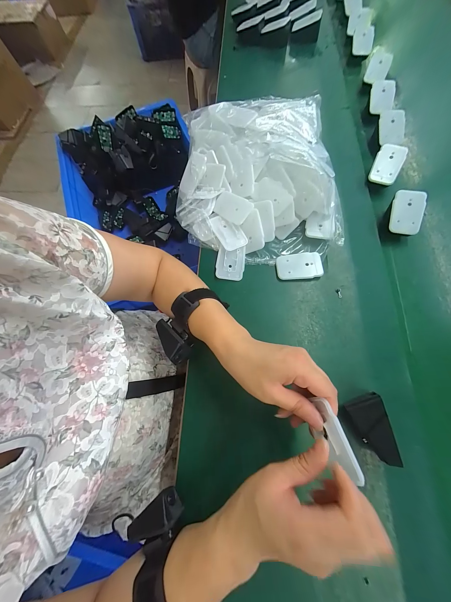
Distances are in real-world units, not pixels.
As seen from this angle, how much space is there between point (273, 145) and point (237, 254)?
0.20 m

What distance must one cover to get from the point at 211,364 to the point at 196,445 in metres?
0.10

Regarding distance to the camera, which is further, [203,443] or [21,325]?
[203,443]

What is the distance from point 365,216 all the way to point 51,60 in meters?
2.27

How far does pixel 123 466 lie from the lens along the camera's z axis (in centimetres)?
29.9

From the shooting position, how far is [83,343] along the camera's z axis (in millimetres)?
209

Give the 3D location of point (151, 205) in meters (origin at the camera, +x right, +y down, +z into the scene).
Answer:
(-0.230, -0.296, 0.668)

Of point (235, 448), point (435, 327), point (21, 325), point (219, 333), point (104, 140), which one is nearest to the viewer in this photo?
point (21, 325)

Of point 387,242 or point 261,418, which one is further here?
point 387,242

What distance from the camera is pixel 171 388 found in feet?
1.21

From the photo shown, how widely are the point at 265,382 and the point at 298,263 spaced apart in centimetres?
20.8

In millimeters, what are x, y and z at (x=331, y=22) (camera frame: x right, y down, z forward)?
(288, -757, 585)

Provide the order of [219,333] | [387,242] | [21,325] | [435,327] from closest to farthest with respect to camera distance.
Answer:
1. [21,325]
2. [219,333]
3. [435,327]
4. [387,242]

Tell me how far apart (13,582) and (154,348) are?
0.874 feet

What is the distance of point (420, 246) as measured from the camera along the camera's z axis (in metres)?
0.35

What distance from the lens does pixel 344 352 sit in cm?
29.7

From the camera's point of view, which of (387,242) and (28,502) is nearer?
(28,502)

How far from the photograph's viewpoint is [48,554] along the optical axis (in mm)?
171

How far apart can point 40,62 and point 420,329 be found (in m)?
2.48

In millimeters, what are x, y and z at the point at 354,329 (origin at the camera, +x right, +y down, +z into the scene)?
(183, 41, 306)

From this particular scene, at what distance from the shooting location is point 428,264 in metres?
0.33

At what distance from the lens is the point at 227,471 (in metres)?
0.26

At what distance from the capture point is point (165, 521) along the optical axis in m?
0.22
